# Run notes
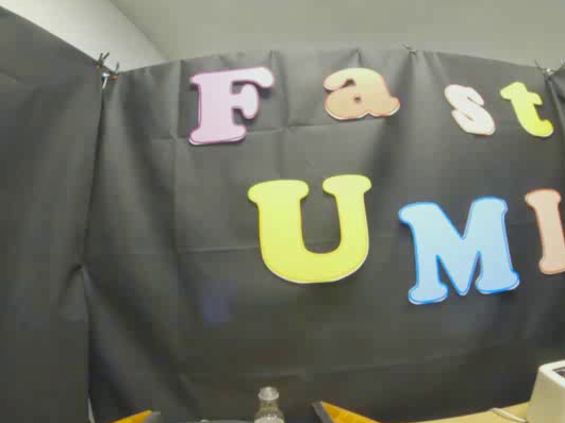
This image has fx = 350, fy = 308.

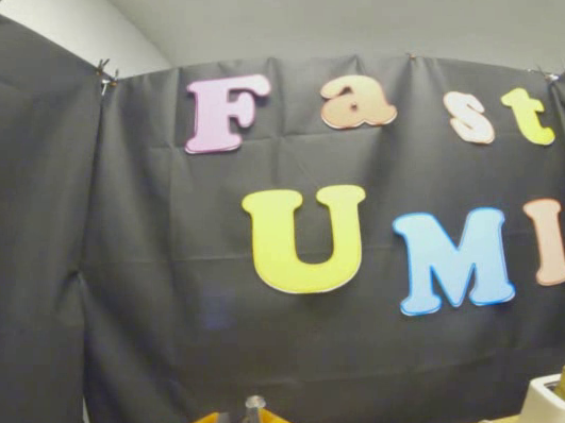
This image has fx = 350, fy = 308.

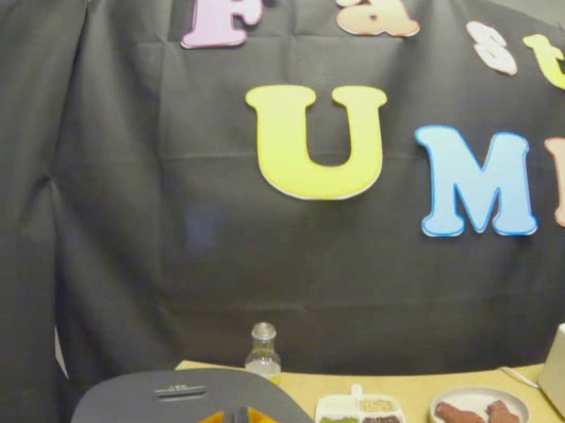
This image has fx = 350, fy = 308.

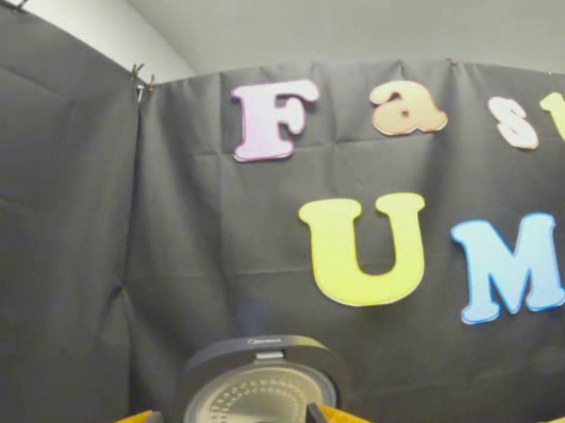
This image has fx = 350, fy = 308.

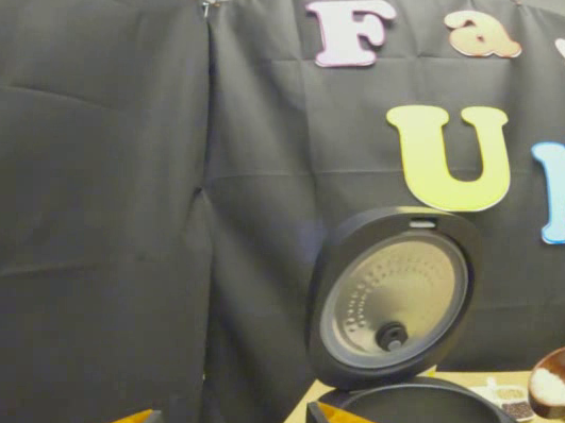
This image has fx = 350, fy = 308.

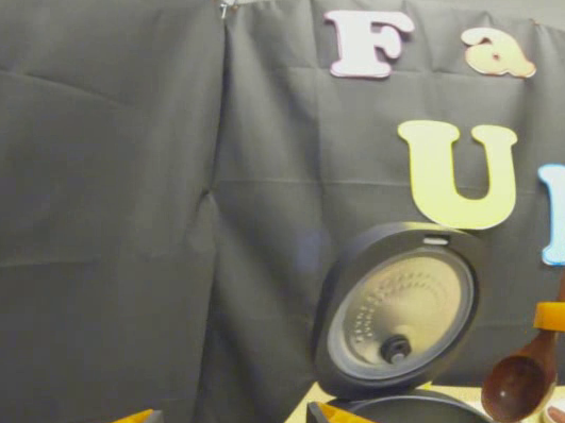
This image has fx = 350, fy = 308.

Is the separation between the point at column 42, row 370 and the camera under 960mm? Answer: Yes
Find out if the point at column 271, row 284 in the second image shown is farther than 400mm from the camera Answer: Yes
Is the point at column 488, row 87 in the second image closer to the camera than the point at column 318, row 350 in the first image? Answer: No
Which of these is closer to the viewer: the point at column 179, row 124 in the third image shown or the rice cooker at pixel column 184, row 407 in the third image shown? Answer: The rice cooker at pixel column 184, row 407 in the third image shown
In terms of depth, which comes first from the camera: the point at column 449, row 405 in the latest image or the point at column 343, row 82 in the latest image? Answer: The point at column 449, row 405 in the latest image
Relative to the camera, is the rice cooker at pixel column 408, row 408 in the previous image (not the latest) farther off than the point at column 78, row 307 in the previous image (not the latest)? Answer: No
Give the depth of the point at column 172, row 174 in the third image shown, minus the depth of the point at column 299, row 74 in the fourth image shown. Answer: -384mm
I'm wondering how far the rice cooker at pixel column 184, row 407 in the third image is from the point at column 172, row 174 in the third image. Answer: About 657mm
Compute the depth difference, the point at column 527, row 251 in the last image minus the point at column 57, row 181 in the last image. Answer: About 225mm
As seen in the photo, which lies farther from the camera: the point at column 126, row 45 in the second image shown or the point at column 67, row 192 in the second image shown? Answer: The point at column 126, row 45 in the second image shown
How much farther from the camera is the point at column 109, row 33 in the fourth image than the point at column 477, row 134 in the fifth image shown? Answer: 918mm
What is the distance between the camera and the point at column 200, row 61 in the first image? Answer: About 1218mm
